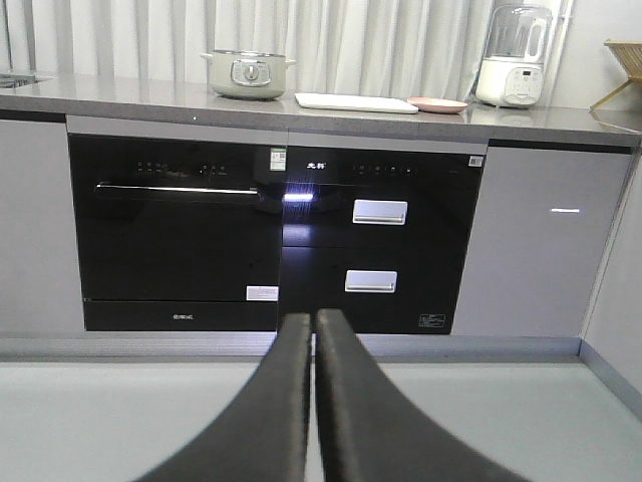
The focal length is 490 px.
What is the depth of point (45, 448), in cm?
123.6
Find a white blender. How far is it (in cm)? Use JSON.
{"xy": [514, 59], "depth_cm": 179.5}
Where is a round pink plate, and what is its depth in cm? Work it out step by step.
Pixel: (438, 105)
Opposite edges: (410, 103), (465, 109)
Apparent size = sqrt((465 - 410)^2 + (109 - 103)^2) = 55 px
Actual size: about 17.3 cm
Distance from the camera = focal length * actual size / apparent size = 490 * 17.3 / 55 = 154.1 cm
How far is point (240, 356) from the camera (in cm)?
161.9
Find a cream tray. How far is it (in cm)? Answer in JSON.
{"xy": [356, 103], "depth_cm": 162.5}
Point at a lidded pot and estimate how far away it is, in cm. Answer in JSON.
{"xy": [249, 75], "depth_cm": 148.0}
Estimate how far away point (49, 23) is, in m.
1.788
